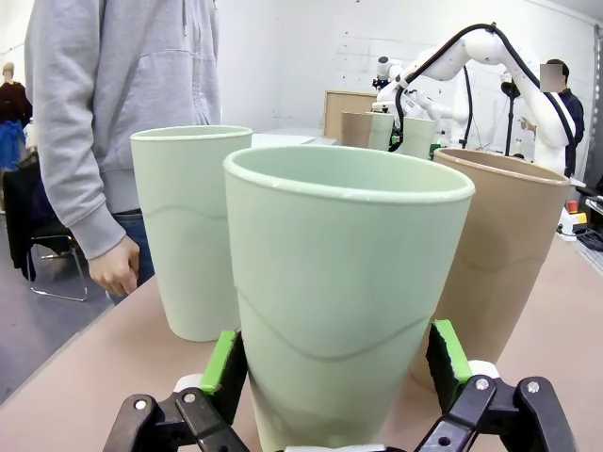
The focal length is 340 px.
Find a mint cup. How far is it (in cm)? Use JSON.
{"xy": [346, 233], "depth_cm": 7.0}
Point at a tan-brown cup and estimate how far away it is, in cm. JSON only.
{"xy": [518, 201], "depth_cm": 14.0}
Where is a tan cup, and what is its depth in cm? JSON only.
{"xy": [367, 131], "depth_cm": 86.7}
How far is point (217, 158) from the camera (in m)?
0.20
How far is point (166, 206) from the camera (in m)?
0.20
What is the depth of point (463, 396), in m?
0.08
